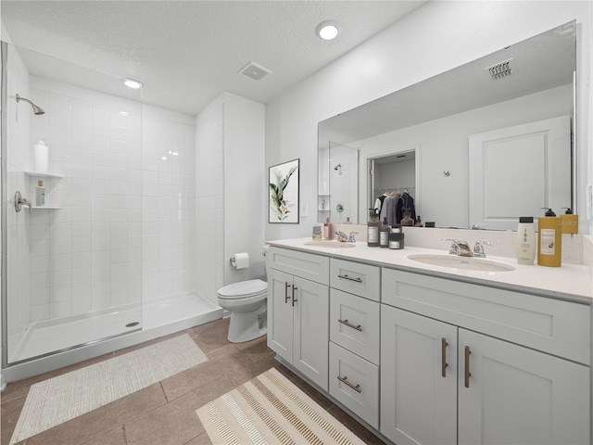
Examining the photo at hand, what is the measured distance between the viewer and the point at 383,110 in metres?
1.74

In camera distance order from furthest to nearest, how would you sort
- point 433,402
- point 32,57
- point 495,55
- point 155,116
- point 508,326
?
point 155,116
point 32,57
point 495,55
point 433,402
point 508,326

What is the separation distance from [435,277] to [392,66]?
1512 millimetres

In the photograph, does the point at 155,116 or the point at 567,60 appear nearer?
the point at 567,60

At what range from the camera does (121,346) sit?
2.03 metres

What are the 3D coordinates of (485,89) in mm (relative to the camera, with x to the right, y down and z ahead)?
(1040, -730, 1316)

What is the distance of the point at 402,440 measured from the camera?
1.05 meters

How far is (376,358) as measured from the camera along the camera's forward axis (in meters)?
1.14

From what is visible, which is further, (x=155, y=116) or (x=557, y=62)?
(x=155, y=116)

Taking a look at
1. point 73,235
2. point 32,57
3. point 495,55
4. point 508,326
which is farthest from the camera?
point 73,235

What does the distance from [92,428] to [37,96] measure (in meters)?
2.72

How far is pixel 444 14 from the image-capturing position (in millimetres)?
1438

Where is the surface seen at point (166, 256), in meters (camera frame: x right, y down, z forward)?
(-1.69, 0.44, 3.11)

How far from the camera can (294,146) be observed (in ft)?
8.19

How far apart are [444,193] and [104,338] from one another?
281 cm

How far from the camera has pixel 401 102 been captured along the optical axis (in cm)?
164

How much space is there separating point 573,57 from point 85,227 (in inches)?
151

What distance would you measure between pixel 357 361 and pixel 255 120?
104 inches

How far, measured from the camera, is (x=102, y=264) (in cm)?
262

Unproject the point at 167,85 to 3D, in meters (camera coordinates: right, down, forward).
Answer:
(-1.35, -1.42, 2.50)

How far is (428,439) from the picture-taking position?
0.97 metres

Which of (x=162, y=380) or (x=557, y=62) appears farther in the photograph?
(x=162, y=380)

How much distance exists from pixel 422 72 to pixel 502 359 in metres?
1.61
